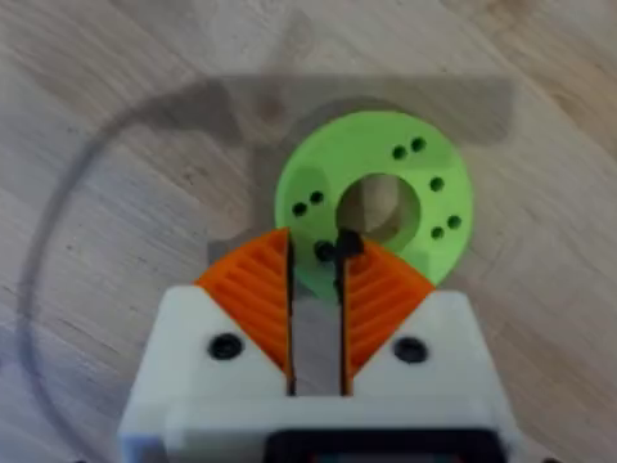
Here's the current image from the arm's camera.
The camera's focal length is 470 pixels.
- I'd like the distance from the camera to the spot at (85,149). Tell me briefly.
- The estimated depth of the spot at (85,149) from the camera is 7.9 inches.
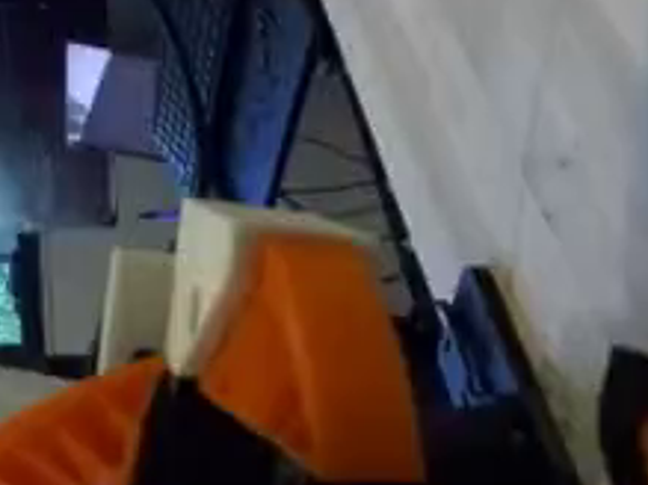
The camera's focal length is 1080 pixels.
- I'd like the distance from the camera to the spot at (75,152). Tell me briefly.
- The estimated depth of the spot at (75,152) from the camera is 83.1 inches.
